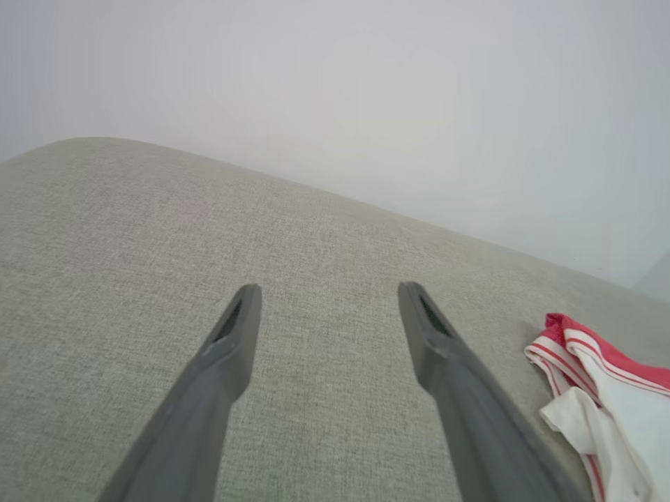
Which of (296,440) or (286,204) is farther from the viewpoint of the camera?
(286,204)

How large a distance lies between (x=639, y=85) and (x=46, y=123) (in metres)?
0.968

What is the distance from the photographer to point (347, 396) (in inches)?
7.93

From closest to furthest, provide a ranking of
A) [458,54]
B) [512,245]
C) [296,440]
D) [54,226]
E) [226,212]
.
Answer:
[296,440] < [54,226] < [226,212] < [458,54] < [512,245]

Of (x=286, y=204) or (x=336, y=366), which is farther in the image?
(x=286, y=204)

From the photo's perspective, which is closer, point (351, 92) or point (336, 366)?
point (336, 366)

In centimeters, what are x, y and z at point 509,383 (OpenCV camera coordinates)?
(12.2, 9.3, 24.2)

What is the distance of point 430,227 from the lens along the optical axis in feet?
1.407

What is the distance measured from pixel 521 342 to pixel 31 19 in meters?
0.755

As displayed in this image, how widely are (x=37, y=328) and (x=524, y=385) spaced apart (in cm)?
30.8

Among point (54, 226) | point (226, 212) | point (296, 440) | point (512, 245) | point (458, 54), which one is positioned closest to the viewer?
point (296, 440)

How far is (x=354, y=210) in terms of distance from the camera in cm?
40.7

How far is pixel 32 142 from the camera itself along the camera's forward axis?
22.96 inches

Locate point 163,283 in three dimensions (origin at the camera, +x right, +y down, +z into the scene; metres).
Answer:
(-0.115, 0.021, 0.230)

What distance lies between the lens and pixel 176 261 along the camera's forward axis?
250 millimetres

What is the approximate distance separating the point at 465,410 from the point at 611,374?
0.828 feet

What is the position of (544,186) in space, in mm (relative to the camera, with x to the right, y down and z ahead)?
(372, -116, 605)

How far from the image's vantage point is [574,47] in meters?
0.472

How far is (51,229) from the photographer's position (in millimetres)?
249

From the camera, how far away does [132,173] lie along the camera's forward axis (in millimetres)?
342

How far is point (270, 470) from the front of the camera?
16.4 cm

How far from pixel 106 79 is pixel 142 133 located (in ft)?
0.308

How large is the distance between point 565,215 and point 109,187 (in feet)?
2.358
